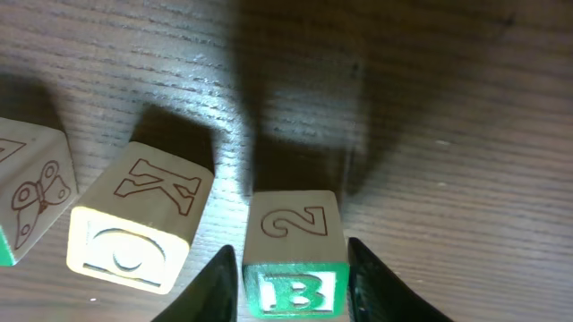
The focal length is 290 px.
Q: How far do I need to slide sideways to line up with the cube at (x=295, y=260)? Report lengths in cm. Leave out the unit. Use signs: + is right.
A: +0.4
